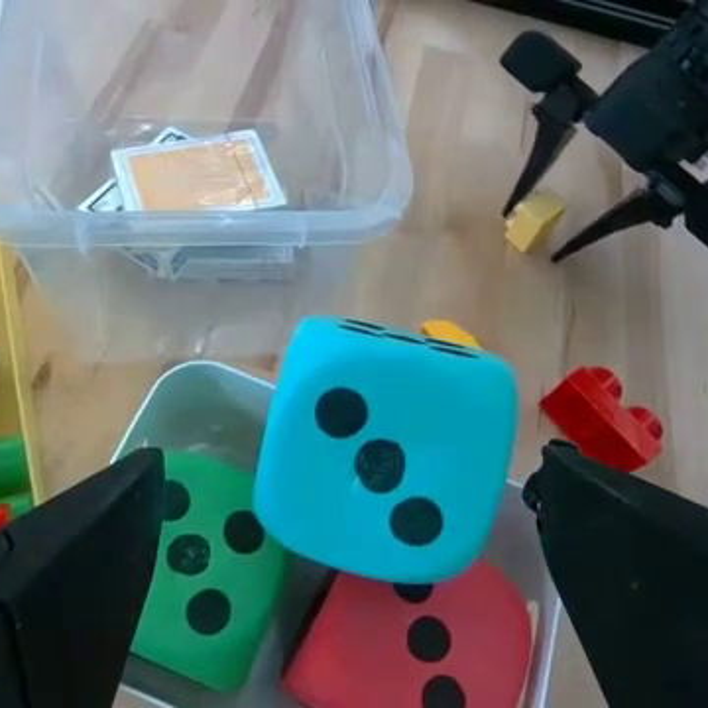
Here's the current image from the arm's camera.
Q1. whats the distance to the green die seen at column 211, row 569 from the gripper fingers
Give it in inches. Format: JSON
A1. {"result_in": 6.4}

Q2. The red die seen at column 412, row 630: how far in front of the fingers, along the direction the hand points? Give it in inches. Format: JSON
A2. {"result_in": 4.0}

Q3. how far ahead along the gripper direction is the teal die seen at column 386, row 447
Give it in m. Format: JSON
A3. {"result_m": 0.091}

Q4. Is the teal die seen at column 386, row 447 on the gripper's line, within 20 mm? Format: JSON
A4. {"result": false}

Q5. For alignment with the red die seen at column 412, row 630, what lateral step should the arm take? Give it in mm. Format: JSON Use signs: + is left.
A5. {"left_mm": -38}

